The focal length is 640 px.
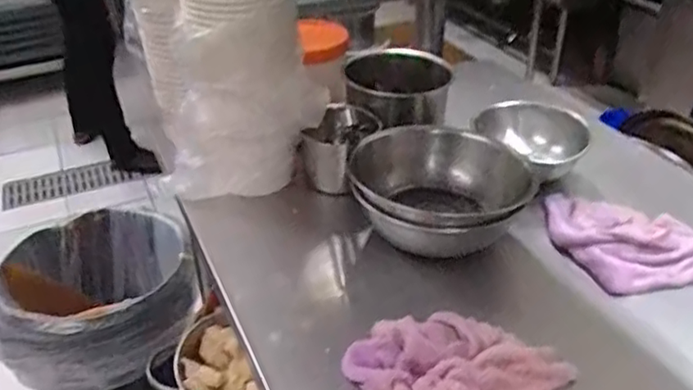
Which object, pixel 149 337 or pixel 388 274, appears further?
pixel 149 337

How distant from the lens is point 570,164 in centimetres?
88.1

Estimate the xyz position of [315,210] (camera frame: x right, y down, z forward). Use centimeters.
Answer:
(-4.2, 2.1, 87.4)

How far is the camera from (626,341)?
2.333 ft

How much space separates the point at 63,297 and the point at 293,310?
2.671ft

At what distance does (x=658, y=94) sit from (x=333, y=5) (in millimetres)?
1126

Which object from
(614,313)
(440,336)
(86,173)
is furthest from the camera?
(86,173)

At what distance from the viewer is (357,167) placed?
83.2 cm

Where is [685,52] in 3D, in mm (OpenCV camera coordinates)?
(1070, -449, 2016)

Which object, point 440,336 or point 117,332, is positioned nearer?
point 440,336

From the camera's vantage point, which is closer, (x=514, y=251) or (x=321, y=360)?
(x=321, y=360)

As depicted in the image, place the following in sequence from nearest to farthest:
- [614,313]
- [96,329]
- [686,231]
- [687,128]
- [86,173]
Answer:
[614,313], [686,231], [96,329], [687,128], [86,173]

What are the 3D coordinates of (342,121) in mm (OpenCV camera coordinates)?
(-5, -90, 786)

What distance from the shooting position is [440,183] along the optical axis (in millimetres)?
861

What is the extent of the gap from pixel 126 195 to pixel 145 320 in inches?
47.07

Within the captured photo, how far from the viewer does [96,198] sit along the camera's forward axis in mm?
2461

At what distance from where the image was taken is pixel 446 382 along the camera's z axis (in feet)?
1.888

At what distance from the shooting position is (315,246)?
2.687 ft

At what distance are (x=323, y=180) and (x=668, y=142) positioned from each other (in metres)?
0.822

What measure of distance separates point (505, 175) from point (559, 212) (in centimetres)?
11.1

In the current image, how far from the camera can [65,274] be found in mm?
1417

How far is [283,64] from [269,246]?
234 millimetres

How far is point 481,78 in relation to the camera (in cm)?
118.9
